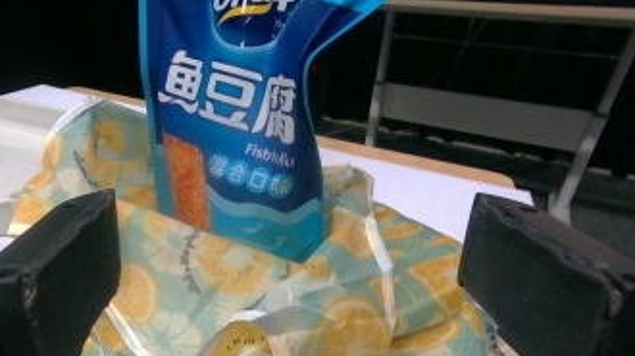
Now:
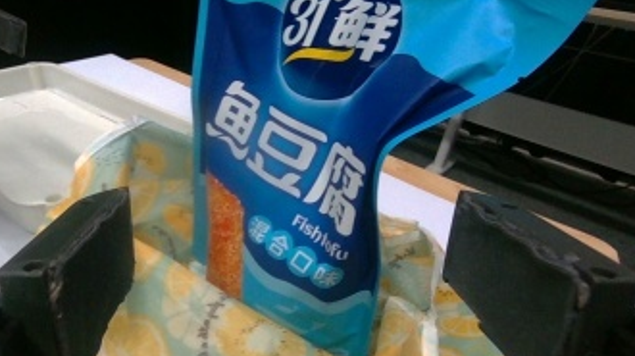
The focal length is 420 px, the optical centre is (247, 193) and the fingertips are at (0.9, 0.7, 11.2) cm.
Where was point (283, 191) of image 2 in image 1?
[234, 127]
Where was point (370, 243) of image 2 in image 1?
[309, 148]
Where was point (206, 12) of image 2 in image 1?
out of view
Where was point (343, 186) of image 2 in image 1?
[280, 106]
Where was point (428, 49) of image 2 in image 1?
out of view
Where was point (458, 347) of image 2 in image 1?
[398, 246]
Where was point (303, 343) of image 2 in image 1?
[271, 256]
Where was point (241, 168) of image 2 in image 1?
[195, 119]
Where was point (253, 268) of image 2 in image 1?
[218, 202]
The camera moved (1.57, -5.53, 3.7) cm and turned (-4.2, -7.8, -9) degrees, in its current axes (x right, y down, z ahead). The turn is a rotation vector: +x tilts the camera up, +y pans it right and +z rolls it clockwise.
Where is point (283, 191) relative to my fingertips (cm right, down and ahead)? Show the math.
In image 1: (234, 127)
Lens distortion: small
With the camera's turn undone = (234, 127) rotated by (4.2, 7.8, 9) degrees = (305, 98)
Parallax in y = 98 - 191 = -93 px
Pixels from centre = 98 - 193 = -95 px
Depth = (focal length · move down - pixels from centre · move ahead) / parallax = (420 · (-5.53) - (-95) · 3.7) / (-93) = (-2322.6 - (-351.5)) / (-93) = -1971.1 / (-93) = 21.2 cm
Right of the camera = (x - centre x) · depth / focal length = (283 - 247) · 21.2 / 420 = 1.8 cm
Down from the camera = (y - centre y) · depth / focal length = (191 - 193) · 21.2 / 420 = -0.1 cm
Offset = (right, down, depth) - fingertips = (1.8, -0.1, 21.2) - (0.9, 0.7, 11.2) = (0.9, -0.8, 10.0) cm
If I closed now, would that point be between the fingertips? no
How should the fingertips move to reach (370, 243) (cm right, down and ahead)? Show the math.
In image 1: (309, 148)
Lens distortion: small
With the camera's turn undone = (309, 148) rotated by (4.2, 7.8, 9) degrees = (379, 130)
Parallax in y = 130 - 243 = -113 px
Pixels from centre = 130 - 193 = -63 px
Depth = (focal length · move down - pixels from centre · move ahead) / parallax = (420 · (-5.53) - (-63) · 3.7) / (-113) = (-2322.6 - (-233.1)) / (-113) = -2089.5 / (-113) = 18.5 cm
Right of the camera = (x - centre x) · depth / focal length = (370 - 247) · 18.5 / 420 = 5.4 cm
Down from the camera = (y - centre y) · depth / focal length = (243 - 193) · 18.5 / 420 = 2.2 cm
Offset = (right, down, depth) - fingertips = (5.4, 2.2, 18.5) - (0.9, 0.7, 11.2) = (4.5, 1.5, 7.3) cm
If I closed now, would that point be between the fingertips? no
